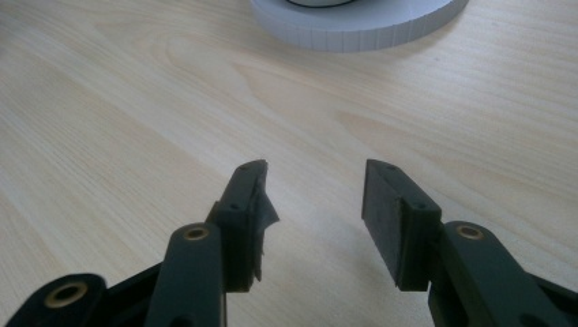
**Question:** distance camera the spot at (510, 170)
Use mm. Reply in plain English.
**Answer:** The range from the camera to the spot at (510, 170) is 130 millimetres.

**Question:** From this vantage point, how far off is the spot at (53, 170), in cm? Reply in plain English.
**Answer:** The estimated depth of the spot at (53, 170) from the camera is 17.7 centimetres.

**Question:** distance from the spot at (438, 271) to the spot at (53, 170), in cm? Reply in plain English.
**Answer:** The spot at (53, 170) lies at a distance from the spot at (438, 271) of about 20.7 centimetres.

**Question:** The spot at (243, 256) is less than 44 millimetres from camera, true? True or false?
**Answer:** False.

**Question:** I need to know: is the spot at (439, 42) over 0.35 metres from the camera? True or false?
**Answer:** False.

